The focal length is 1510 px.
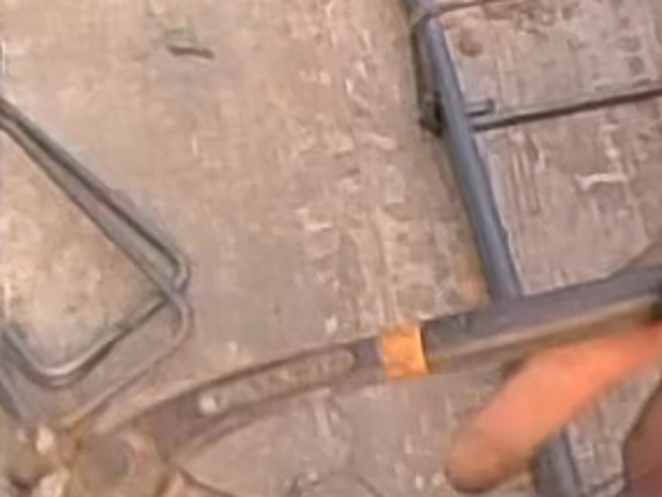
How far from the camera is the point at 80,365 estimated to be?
0.598 meters

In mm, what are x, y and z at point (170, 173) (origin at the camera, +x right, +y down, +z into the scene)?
(-69, -32, 652)

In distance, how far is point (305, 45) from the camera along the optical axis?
27.15 inches

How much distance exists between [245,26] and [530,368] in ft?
1.219

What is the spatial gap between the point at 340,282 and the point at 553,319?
270 millimetres

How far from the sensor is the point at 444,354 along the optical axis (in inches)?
13.88

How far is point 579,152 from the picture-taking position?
2.083 feet

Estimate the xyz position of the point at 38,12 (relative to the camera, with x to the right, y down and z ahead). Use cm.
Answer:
(-13.7, -11.0, 71.5)

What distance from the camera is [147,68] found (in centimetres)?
69.0

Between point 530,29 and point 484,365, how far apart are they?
0.349 metres

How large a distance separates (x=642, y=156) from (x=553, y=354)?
29.1 cm

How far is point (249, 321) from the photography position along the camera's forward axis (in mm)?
612

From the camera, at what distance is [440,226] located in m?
0.624

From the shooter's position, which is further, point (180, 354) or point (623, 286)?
point (180, 354)

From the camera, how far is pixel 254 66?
68.4cm

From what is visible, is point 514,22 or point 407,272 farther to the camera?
point 514,22

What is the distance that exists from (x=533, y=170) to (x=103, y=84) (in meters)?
0.199

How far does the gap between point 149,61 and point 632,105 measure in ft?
0.720

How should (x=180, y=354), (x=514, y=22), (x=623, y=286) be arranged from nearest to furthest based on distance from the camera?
(x=623, y=286)
(x=180, y=354)
(x=514, y=22)

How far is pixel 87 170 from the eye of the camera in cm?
65.8

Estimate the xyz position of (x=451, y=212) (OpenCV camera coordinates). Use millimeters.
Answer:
(50, -15, 625)

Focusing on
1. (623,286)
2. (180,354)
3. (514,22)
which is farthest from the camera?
(514,22)

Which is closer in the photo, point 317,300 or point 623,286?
point 623,286
